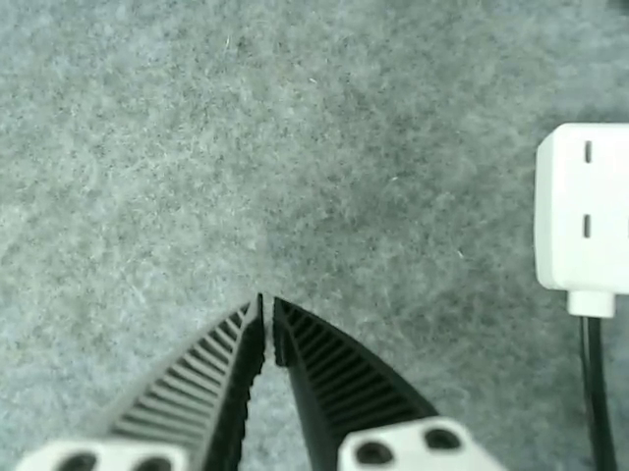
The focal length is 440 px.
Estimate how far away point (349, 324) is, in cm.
15.6
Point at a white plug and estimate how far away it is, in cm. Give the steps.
Location: (582, 176)
Edge pixels: (581, 124), (581, 315)
Size in the image = 315 - 124 = 191 px
Actual size: about 5.6 cm
Depth = focal length * actual size / size in the image = 440 * 5.6 / 191 = 12.9 cm
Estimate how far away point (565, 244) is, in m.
0.127
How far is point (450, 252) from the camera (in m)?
0.152
